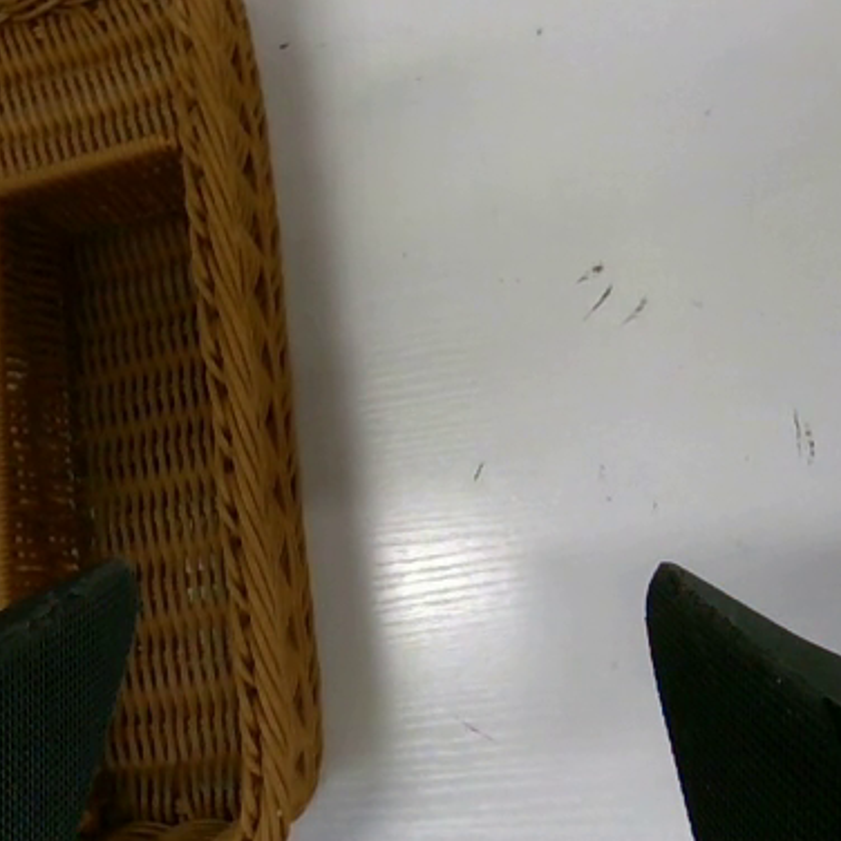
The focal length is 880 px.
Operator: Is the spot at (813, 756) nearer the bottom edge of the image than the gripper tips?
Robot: Yes.
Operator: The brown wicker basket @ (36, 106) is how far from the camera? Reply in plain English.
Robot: The distance from the camera to the brown wicker basket is 39.7 cm.
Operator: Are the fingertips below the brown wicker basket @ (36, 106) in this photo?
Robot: Yes.
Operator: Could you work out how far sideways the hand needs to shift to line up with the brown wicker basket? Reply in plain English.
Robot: Seen from the wrist camera, the brown wicker basket is offset from the fingertips by 17.2 cm to the left.
